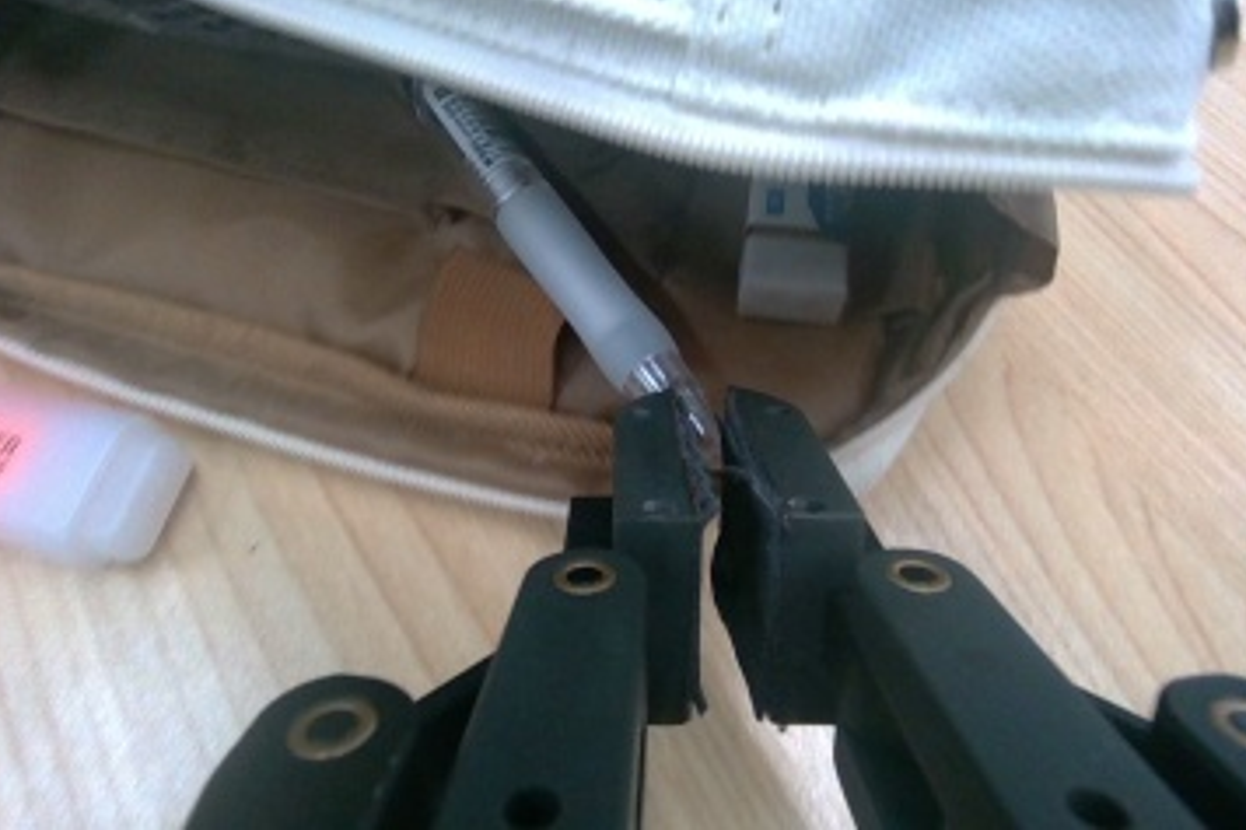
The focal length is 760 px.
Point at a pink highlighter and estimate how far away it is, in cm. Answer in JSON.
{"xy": [50, 474], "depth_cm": 12.0}
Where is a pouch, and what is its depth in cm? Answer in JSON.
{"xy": [197, 222], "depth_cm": 14.7}
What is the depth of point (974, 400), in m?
0.136
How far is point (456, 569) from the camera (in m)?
0.126
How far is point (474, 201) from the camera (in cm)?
13.6
